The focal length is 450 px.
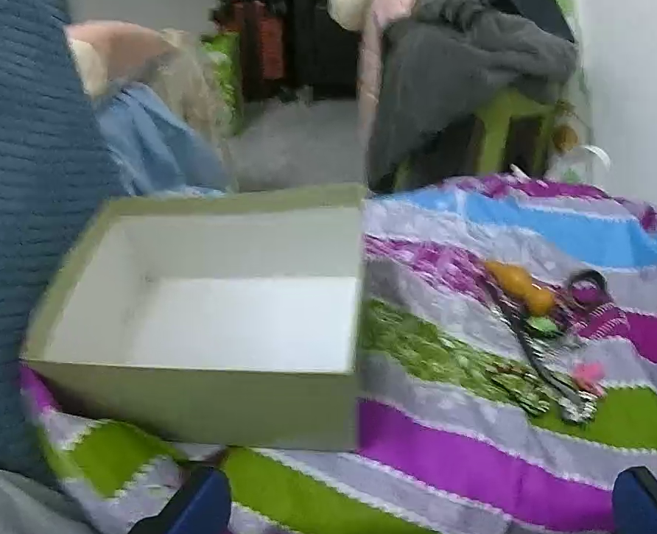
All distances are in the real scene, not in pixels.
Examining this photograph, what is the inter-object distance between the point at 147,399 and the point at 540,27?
1008 mm

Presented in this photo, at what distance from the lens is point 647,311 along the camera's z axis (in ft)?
1.278

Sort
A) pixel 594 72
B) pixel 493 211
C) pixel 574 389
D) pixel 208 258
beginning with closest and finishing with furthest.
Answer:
pixel 574 389 < pixel 208 258 < pixel 493 211 < pixel 594 72

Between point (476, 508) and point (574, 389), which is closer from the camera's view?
point (476, 508)

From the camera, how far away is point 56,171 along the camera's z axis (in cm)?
37.9

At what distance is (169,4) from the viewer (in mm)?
1907

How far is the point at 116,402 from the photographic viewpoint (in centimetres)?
28.5

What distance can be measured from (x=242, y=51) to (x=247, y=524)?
5.448 feet

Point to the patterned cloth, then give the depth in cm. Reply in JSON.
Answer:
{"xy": [463, 443], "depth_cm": 30.0}

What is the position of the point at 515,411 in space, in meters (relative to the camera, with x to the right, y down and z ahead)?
(0.142, 0.109, 0.312)

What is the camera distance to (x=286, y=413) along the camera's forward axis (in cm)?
27.4

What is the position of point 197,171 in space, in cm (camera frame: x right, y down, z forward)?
(-21.4, -15.5, 70.1)

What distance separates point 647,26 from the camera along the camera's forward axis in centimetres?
59.3

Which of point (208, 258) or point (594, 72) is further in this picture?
point (594, 72)

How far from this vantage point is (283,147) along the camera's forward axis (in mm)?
1464

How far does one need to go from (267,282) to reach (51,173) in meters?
0.248

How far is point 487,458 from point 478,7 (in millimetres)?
791

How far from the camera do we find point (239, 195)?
1.206ft

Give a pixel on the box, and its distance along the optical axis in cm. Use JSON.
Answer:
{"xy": [204, 311], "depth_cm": 42.6}
